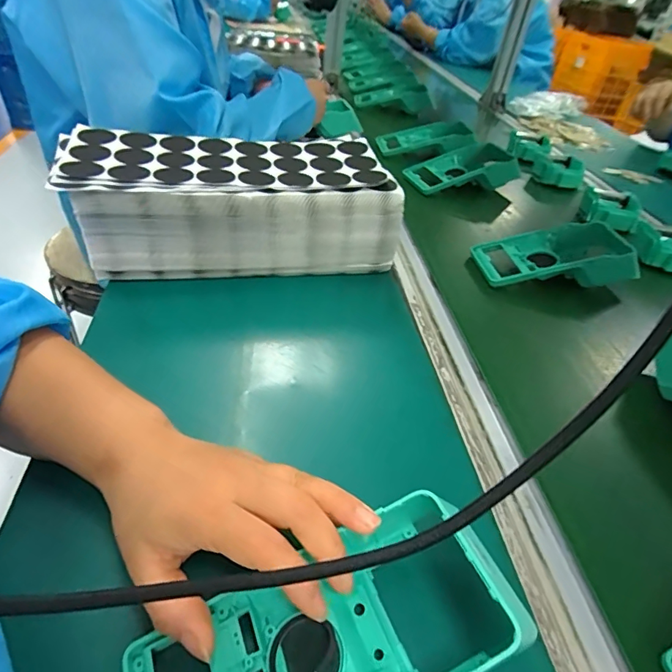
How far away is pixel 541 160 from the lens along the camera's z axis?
2.739 feet

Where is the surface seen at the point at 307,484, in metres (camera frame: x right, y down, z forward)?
(-0.015, 0.078, 0.235)

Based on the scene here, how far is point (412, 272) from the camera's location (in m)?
0.523

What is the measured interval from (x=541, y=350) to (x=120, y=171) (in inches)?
19.15

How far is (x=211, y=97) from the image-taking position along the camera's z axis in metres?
0.569

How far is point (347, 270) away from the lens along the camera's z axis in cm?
48.7

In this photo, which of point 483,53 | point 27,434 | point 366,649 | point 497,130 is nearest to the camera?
point 366,649

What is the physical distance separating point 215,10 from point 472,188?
497 millimetres

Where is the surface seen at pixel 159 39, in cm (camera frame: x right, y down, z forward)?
(-20.5, -34.4, 52.0)

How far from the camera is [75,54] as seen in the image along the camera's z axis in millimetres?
560

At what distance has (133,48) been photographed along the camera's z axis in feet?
1.710

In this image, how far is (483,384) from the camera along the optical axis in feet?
1.320

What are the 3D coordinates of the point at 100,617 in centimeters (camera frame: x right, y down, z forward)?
(-12.0, 14.3, 22.7)

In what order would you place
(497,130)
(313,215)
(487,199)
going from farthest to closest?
(497,130) → (487,199) → (313,215)

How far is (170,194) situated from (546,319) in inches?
15.98

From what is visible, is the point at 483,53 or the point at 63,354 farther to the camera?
the point at 483,53

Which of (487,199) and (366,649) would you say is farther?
(487,199)

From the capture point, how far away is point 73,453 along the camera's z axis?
261 millimetres

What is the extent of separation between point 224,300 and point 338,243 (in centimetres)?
13.1

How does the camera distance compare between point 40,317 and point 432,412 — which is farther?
point 432,412

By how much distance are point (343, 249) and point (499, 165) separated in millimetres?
410

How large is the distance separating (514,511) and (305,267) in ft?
0.975

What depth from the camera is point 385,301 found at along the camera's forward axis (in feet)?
1.549
